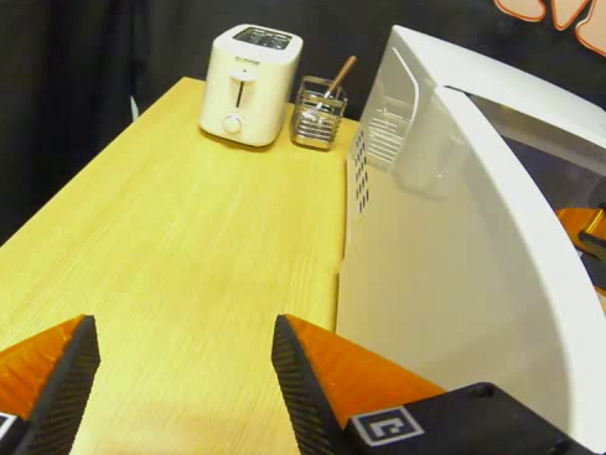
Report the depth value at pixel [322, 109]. Somewhere near 60.7 cm.
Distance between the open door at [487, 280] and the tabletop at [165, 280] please ~28.6 cm
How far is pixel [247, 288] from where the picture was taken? Close to 38.8 cm.
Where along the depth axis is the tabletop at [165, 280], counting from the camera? About 36.1 cm from the camera.
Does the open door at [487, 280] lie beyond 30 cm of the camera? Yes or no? No
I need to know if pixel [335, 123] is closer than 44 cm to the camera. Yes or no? No
